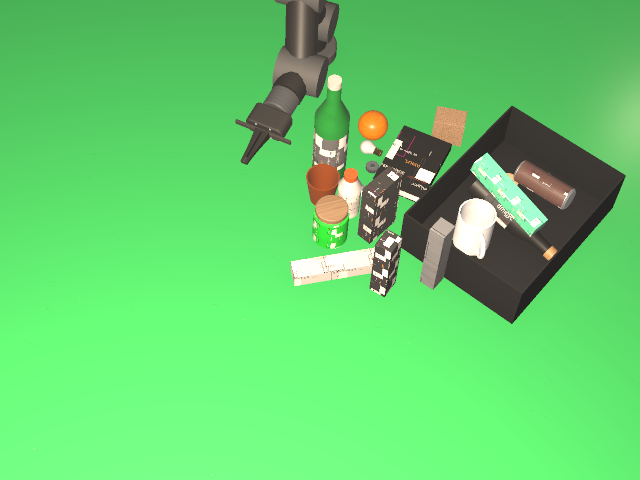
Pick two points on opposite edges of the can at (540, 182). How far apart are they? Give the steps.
Actual span ≈ 14.0 cm
Edges: (517, 168), (571, 201)
Apparent span = √((571 − 517)² + (201 − 168)²) = 63 px
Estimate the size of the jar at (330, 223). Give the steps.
Actual span ≈ 11.8 cm
Edges: (329, 248), (332, 195)
Apparent span = √((332 − 329)² + (248 − 195)²) = 53 px
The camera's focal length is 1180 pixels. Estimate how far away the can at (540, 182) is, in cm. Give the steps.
Depth = focal length × actual span / apparent span = 1180 × 14.0 / 63 = 262.2 cm
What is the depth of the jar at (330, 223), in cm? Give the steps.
Depth = focal length × actual span / apparent span = 1180 × 11.8 / 53 = 262.7 cm
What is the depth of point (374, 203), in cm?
245.8
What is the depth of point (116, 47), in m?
2.880
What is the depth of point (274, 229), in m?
2.594
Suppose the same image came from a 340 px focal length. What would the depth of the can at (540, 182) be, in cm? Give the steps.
Depth = focal length × actual span / apparent span = 340 × 14.0 / 63 = 75.6 cm
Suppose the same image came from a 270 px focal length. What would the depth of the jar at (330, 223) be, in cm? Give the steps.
Depth = focal length × actual span / apparent span = 270 × 11.8 / 53 = 60.1 cm
